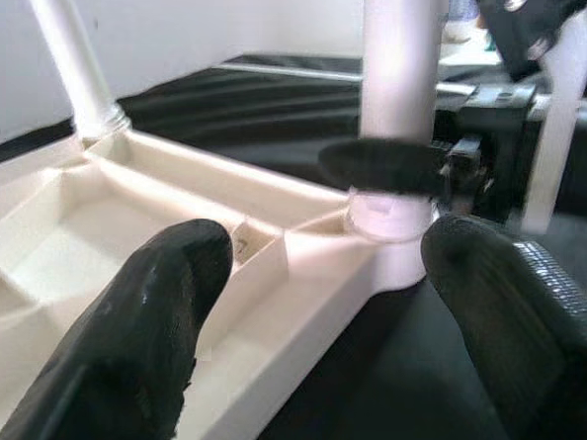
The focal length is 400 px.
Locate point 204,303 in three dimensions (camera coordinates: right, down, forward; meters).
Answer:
(-0.019, 0.018, 0.089)

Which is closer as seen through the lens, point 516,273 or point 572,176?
point 516,273

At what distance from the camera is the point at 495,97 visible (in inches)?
6.67

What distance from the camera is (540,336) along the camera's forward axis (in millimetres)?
62

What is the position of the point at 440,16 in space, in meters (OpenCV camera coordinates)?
(0.060, -0.084, 0.165)

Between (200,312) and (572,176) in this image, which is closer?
(200,312)

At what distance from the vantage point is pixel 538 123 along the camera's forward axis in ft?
0.500

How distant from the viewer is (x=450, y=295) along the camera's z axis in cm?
9.1

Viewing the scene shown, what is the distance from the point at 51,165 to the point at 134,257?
31.4 centimetres

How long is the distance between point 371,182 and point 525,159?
6.3 centimetres

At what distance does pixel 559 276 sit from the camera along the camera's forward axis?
0.212 feet

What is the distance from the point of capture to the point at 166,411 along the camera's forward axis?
68 mm

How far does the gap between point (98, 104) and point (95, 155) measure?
0.044m

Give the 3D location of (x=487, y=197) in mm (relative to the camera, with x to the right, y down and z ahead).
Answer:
(86, -10, 177)

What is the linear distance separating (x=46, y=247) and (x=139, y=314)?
10.48 inches

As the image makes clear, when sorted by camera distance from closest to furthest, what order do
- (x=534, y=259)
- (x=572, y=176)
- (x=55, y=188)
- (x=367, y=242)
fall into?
1. (x=534, y=259)
2. (x=572, y=176)
3. (x=367, y=242)
4. (x=55, y=188)

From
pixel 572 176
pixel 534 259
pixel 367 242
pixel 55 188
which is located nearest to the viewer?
pixel 534 259

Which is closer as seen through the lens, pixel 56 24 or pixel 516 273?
pixel 516 273

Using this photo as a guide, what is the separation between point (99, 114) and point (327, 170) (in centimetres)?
22.9

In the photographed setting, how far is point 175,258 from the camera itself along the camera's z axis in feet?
0.246

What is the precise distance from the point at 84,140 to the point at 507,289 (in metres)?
0.350

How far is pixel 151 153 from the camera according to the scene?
34.2 cm

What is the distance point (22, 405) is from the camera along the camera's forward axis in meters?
0.058
